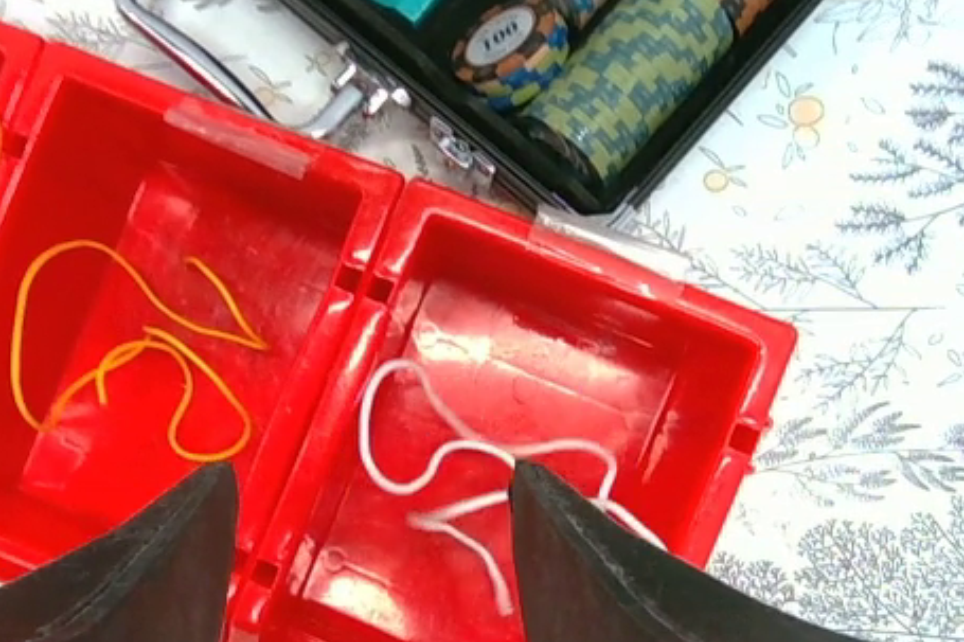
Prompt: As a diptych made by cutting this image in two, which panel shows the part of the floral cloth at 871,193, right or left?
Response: right

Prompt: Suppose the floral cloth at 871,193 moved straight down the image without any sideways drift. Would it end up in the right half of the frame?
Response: yes

